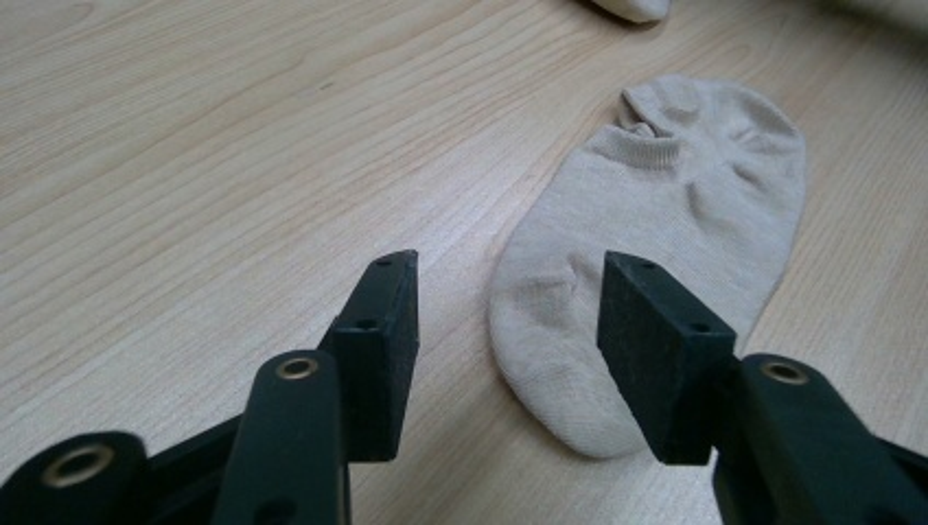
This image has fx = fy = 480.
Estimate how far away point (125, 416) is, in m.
0.126
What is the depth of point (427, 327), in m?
0.149
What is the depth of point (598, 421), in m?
0.135
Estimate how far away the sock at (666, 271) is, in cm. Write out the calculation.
Actual size ≈ 8.5 cm
Edges: (549, 186), (749, 332)
Size in the image = √((749 − 549)² + (332 − 186)²) = 248 px
Depth = focal length × actual size / size in the image = 480 × 8.5 / 248 = 16.5 cm
